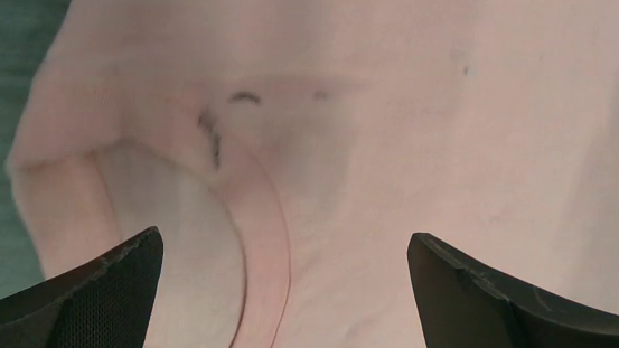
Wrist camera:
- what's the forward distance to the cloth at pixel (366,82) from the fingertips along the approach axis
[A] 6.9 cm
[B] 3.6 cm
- A
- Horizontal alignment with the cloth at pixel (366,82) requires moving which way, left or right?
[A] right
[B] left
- A
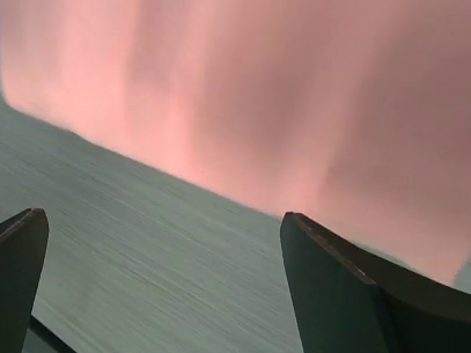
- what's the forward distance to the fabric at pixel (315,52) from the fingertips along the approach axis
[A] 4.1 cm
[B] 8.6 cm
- B
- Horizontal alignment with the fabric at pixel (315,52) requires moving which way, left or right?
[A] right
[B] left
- A
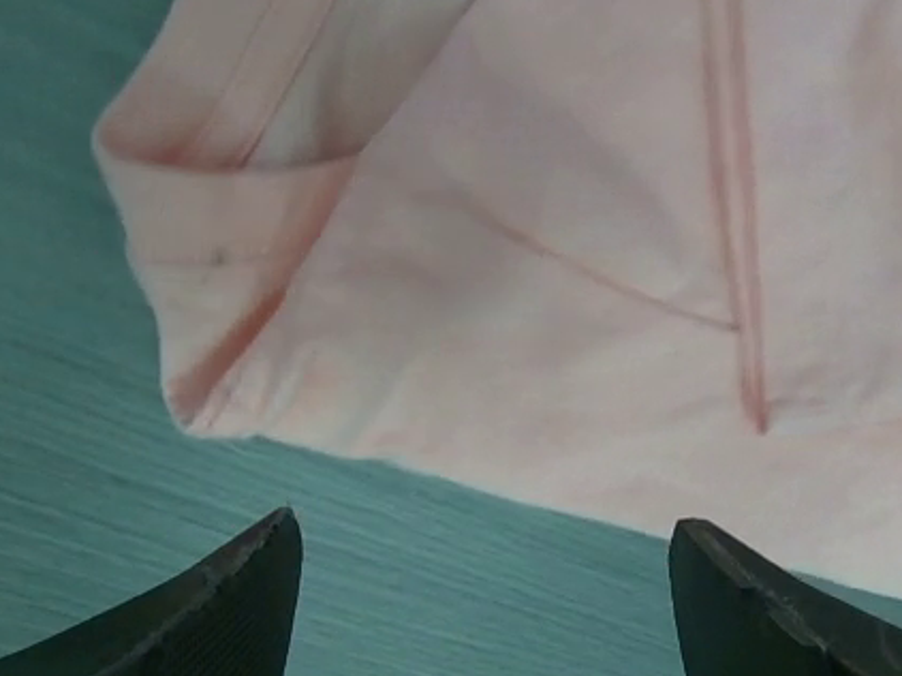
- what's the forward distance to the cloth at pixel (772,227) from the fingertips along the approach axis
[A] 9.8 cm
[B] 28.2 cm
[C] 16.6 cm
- A
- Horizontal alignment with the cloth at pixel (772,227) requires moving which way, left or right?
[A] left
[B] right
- B
